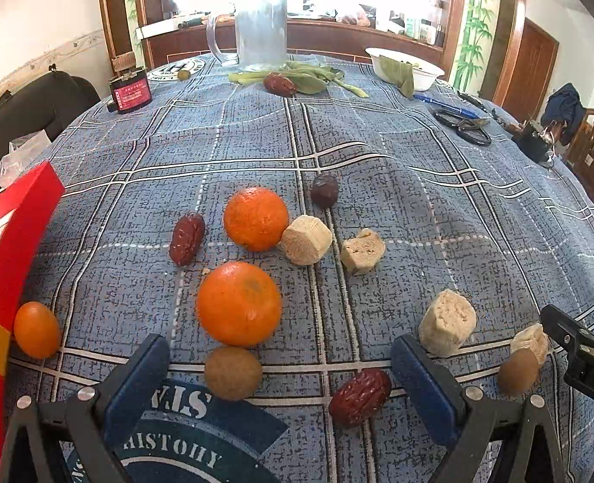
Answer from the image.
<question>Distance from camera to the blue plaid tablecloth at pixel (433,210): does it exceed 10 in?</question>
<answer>no</answer>
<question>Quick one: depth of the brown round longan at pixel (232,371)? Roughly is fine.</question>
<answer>8 cm.</answer>
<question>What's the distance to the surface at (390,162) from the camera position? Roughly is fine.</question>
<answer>Around 17 cm.</answer>
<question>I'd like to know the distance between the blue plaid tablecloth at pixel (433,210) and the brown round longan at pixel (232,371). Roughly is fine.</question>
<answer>Somewhere around 15 cm.</answer>
